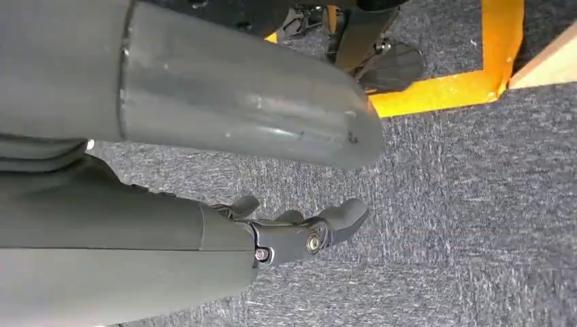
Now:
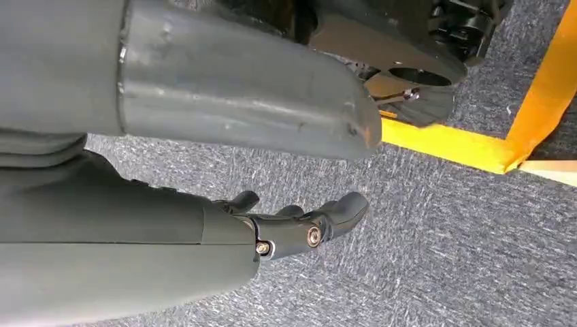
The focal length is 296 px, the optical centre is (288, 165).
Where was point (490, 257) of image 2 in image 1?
[524, 181]
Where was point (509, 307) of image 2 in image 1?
[569, 222]
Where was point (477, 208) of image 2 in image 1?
[489, 140]
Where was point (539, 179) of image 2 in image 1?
[532, 89]
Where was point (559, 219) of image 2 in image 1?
[569, 117]
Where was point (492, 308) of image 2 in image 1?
[552, 231]
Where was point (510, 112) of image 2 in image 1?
[476, 43]
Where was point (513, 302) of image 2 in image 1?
[569, 216]
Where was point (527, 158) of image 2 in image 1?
[511, 75]
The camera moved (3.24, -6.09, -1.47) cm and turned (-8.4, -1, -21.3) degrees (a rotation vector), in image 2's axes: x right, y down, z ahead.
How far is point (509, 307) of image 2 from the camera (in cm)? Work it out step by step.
Same point in image 1: (569, 222)
Lens distortion: small
With the camera's turn undone = (569, 222) rotated by (8.4, 1, 21.3) degrees = (536, 275)
Shift in y = 275 - 307 = -32 px
Pixels from centre = 275 - 165 = 110 px
Depth = (focal length · move down - pixels from centre · move ahead) / shift = (296 · (-6.09) - 110 · (-1.47)) / (-32) = (-1802.64 - (-161.7)) / (-32) = -1640.94 / (-32) = 51.3 cm
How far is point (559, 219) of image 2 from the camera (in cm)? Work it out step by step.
Same point in image 1: (569, 117)
Lens distortion: small
With the camera's turn undone = (569, 117) rotated by (8.4, 1, 21.3) degrees = (588, 182)
Shift in y = 182 - 219 = -37 px
Pixels from centre = 182 - 165 = 17 px
Depth = (focal length · move down - pixels from centre · move ahead) / shift = (296 · (-6.09) - 17 · (-1.47)) / (-37) = (-1802.64 - (-24.99)) / (-37) = -1777.65 / (-37) = 48.0 cm
